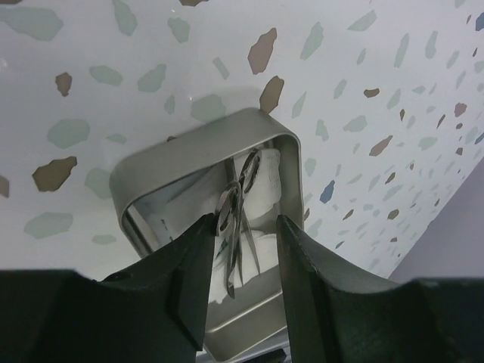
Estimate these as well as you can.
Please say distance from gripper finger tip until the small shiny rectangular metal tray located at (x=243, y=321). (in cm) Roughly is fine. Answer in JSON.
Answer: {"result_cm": 16}
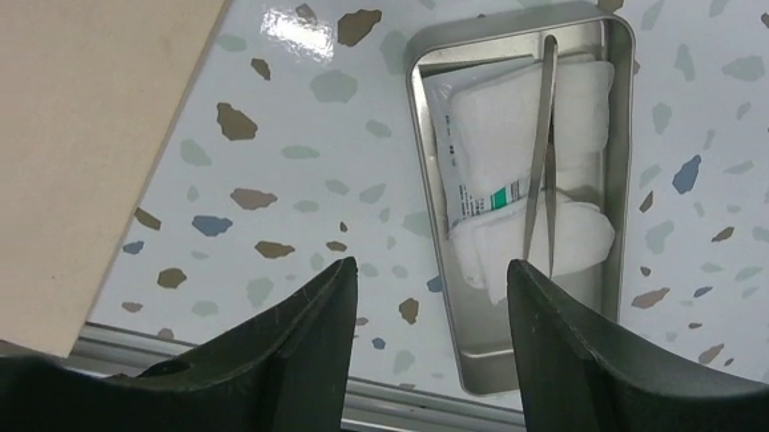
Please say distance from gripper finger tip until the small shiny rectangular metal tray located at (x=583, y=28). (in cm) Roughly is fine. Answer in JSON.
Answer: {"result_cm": 13}
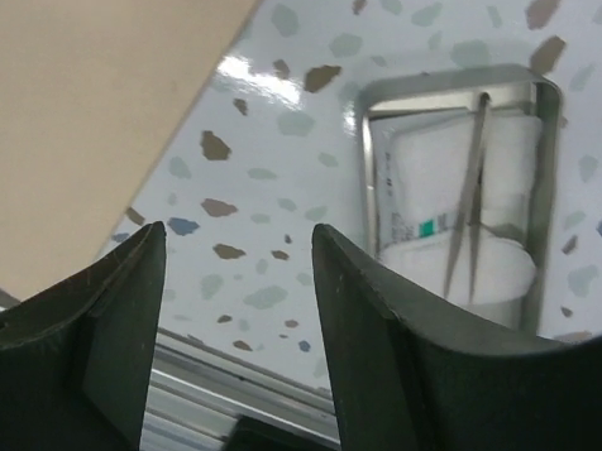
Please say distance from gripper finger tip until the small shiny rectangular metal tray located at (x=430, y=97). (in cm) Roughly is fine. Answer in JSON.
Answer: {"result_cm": 14}
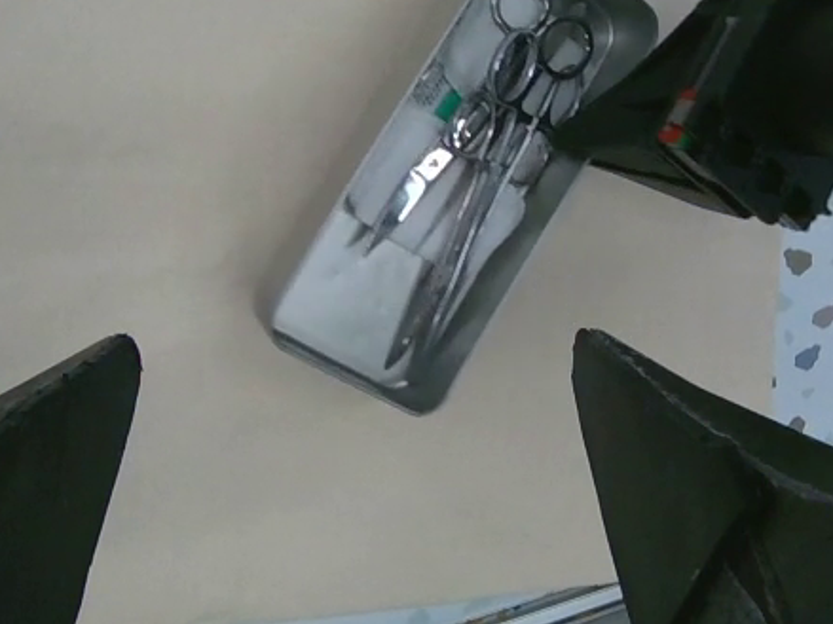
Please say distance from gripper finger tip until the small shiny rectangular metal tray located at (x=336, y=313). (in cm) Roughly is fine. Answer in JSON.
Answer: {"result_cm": 19}
